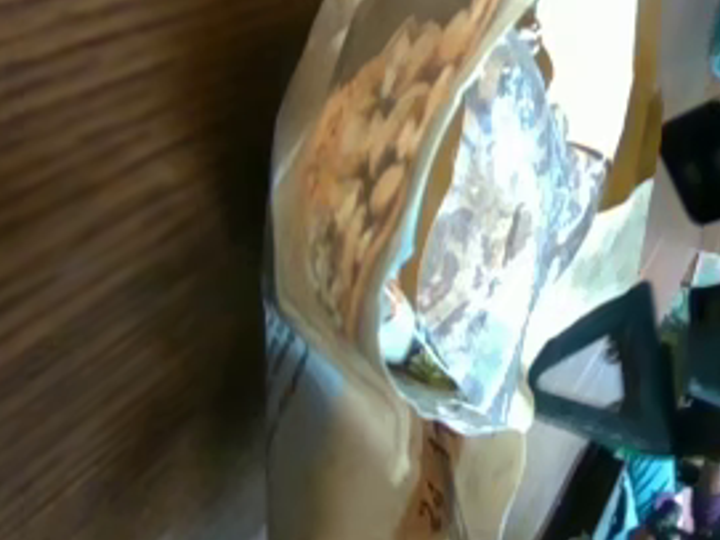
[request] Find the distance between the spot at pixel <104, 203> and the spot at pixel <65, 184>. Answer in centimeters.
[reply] 0.7 cm
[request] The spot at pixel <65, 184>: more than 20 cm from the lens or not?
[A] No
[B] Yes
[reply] A
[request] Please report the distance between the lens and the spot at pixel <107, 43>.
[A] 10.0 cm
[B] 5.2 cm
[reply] A
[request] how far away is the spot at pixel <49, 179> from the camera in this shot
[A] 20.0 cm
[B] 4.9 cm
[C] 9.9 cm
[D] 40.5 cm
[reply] C
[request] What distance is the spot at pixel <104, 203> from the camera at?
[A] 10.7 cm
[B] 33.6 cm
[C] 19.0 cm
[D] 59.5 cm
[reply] A
